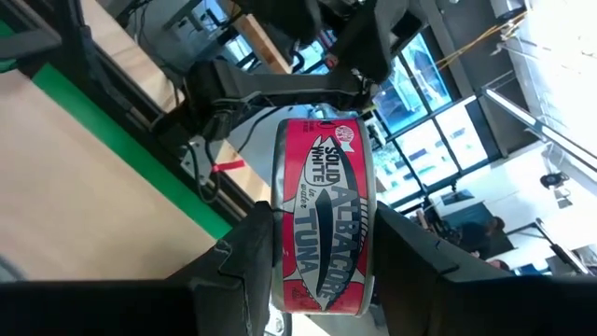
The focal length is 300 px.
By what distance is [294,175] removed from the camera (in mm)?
102

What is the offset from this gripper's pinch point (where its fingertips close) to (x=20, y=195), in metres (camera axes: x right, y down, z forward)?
(-0.144, -0.004, 0.036)

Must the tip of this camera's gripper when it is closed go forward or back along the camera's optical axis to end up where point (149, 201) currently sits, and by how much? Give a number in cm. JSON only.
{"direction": "forward", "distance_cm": 9.7}

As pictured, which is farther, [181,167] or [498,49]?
[498,49]

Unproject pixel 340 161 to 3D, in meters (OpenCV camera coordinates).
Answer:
(0.015, -0.002, 0.104)

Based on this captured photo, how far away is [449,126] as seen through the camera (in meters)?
4.26

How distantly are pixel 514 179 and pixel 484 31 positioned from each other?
2003mm

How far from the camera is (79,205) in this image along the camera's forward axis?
16.6cm

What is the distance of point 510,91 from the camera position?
13.098ft

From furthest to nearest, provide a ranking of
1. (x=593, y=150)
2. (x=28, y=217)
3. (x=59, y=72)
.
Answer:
(x=593, y=150) → (x=59, y=72) → (x=28, y=217)

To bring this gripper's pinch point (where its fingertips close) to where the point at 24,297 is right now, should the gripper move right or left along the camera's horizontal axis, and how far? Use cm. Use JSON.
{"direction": "left", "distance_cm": 4.2}

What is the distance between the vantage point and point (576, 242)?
3821 millimetres

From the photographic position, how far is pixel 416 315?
6.8 centimetres

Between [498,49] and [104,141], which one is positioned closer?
[104,141]

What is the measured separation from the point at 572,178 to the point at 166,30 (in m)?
5.06

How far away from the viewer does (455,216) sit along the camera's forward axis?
3746 millimetres

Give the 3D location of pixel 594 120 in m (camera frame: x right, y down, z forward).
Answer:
(3.273, -0.493, 3.297)

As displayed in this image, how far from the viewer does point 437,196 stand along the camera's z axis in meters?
3.88

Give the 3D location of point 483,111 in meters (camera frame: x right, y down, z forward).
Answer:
(2.551, -0.741, 4.102)

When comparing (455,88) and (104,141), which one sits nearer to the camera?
(104,141)

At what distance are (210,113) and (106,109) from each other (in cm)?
13.9

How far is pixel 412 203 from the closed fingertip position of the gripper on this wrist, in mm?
4457

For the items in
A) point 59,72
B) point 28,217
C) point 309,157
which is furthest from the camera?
point 59,72

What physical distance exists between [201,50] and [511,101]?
3951 millimetres

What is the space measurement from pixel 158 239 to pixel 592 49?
4352 millimetres

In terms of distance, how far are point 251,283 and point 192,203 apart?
0.41 meters

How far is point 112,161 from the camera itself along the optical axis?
0.646 ft
